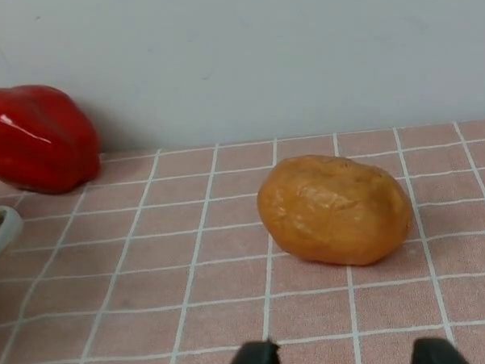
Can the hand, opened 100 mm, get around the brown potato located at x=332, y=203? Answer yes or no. yes
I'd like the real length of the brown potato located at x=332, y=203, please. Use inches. 3.3
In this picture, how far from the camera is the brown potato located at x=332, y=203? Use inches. 14.5
